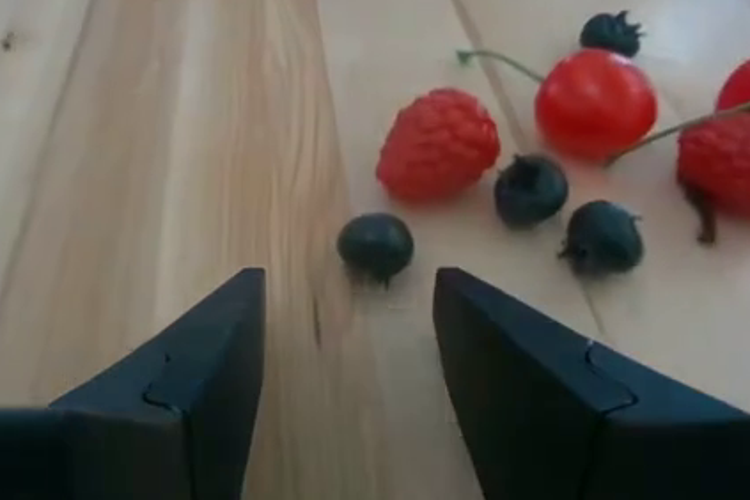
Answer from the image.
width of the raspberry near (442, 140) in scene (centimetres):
2.7
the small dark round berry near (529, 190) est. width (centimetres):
1.5
